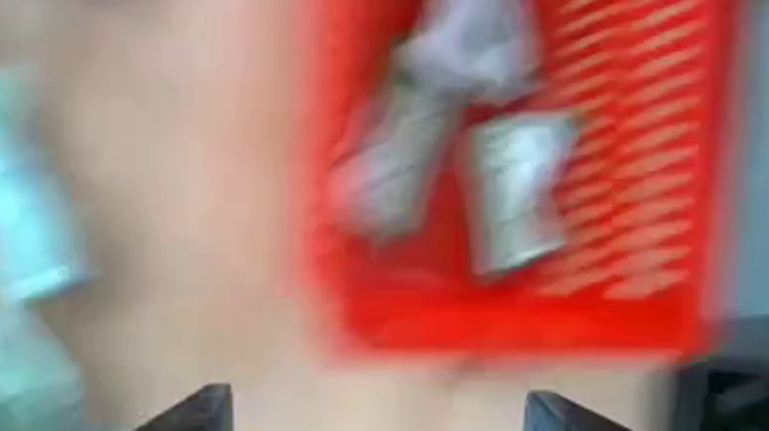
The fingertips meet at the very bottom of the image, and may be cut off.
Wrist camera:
the red basket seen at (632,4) left-right relation to gripper = right
TCP to the red basket along tool axis (inches) = 4.5
